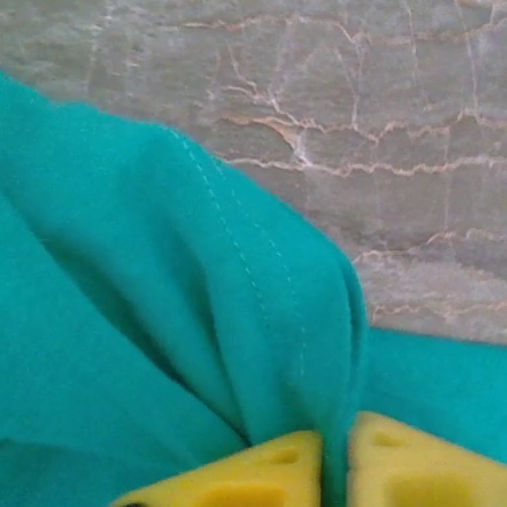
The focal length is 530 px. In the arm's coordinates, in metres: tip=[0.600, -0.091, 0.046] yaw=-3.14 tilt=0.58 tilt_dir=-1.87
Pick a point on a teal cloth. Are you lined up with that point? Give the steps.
Teal cloth: pixel (126, 318)
Where the gripper would land: (334, 440)
Error right in the picture ≈ -0.038 m
Error up in the picture ≈ 0.022 m
Picture right, in the arm's axes = (cos(yaw), sin(yaw)) = (cos(-3.14), sin(-3.14)) = (-1.000, -0.002)
Picture up, in the arm's axes = (-sin(yaw), cos(yaw)) = (0.002, -1.000)
Move = error right × picture right + error up × picture up = -0.038 × (-1.000, -0.002) + 0.022 × (0.002, -1.000) = (0.038, -0.022) m
Goal = tip + move = (0.600, -0.091) + (0.038, -0.022) = (0.638, -0.113) m
Distance to move = √(0.038² + (-0.022)²) = 0.044 m
Lined up (within 0.02 m)? 0.044 ≥ 0.02, so no
